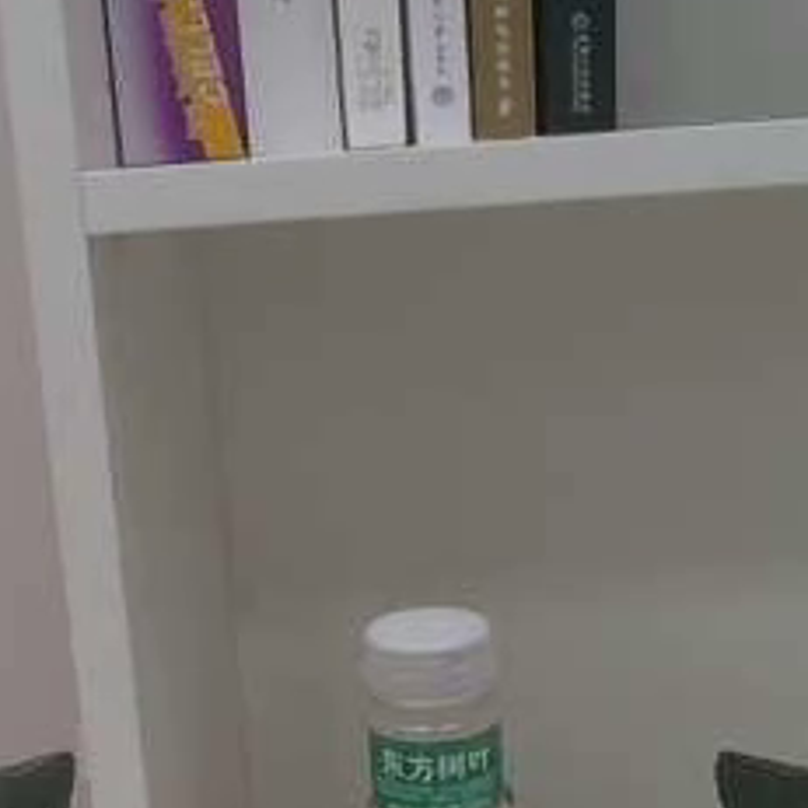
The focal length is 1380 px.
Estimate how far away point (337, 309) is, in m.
0.638
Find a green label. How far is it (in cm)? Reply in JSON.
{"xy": [428, 785], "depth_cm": 41.3}
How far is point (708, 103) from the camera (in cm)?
61.1
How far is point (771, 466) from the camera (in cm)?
64.4
